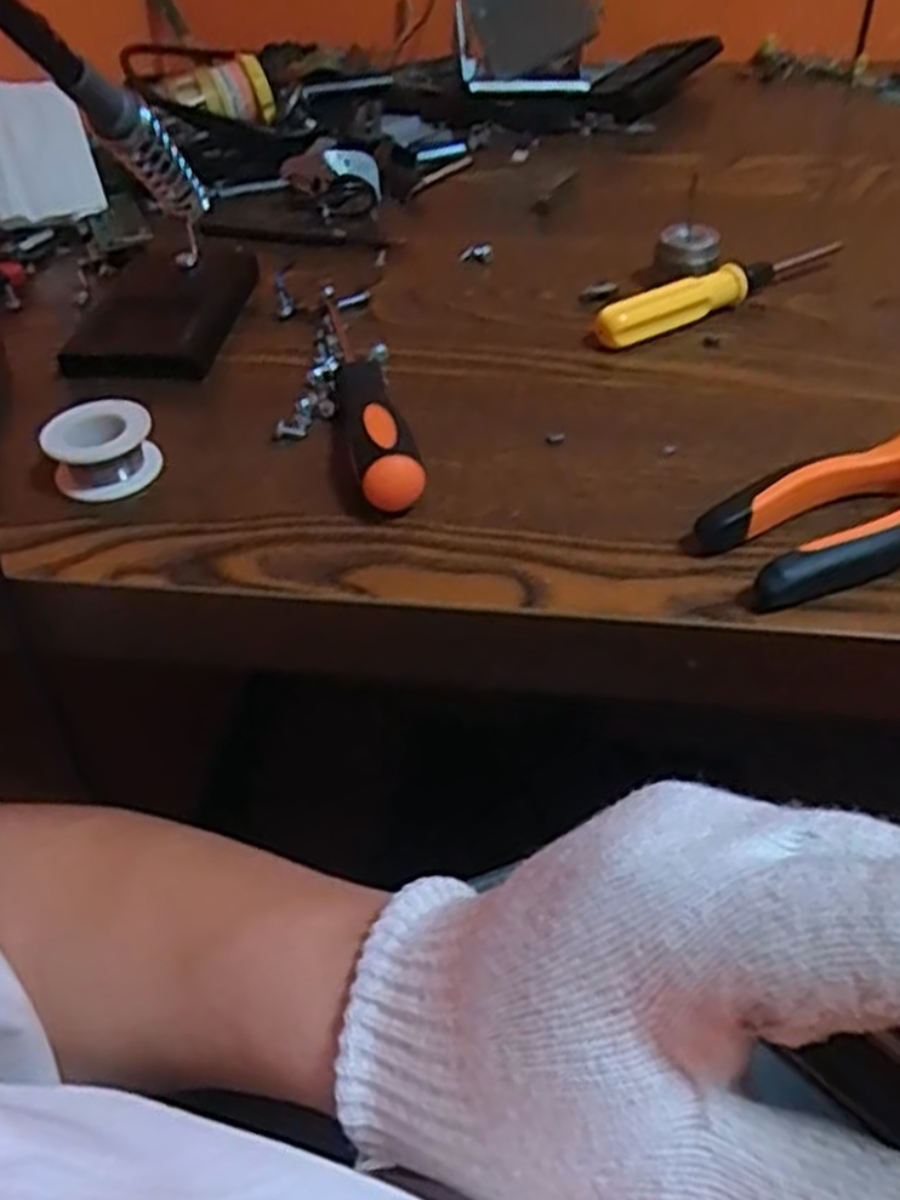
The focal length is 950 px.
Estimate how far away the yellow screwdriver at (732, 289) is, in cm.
47.3
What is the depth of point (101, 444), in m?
0.390
